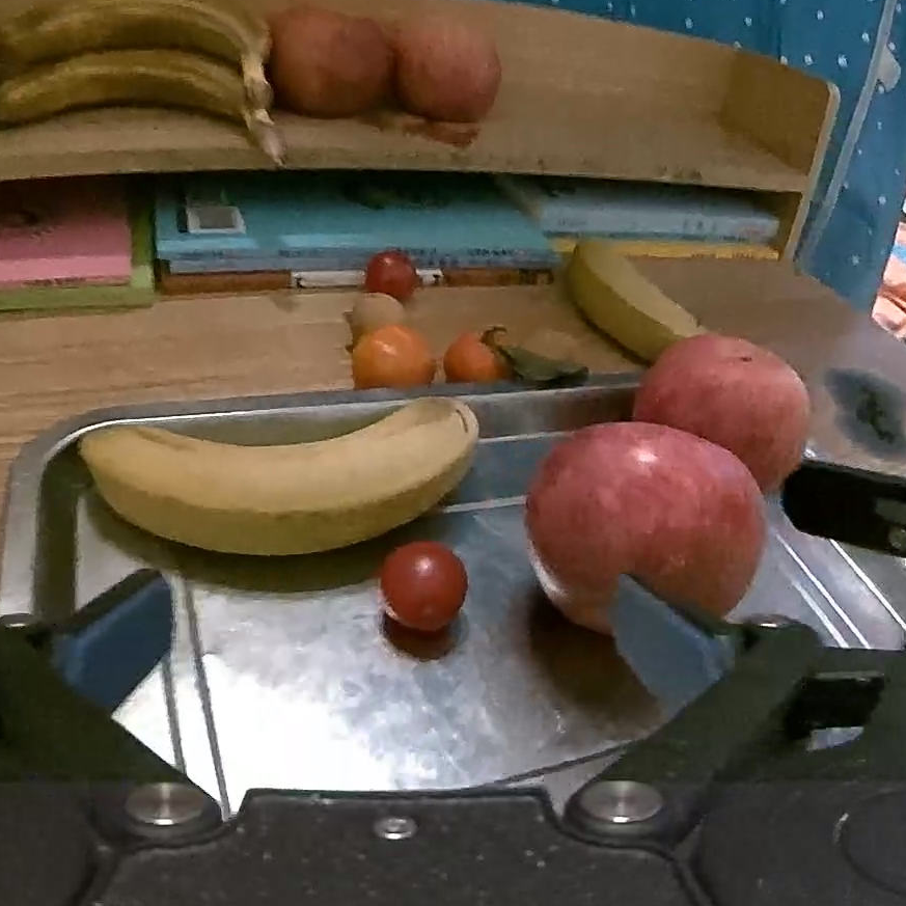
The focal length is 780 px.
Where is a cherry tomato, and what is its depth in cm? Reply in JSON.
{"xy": [423, 578], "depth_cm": 20.7}
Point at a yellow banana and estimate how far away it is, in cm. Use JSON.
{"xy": [192, 82], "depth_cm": 36.7}
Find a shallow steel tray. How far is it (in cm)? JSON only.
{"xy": [284, 682], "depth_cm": 19.3}
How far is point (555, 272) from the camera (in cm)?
41.8
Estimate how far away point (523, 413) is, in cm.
29.4
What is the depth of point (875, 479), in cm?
15.4
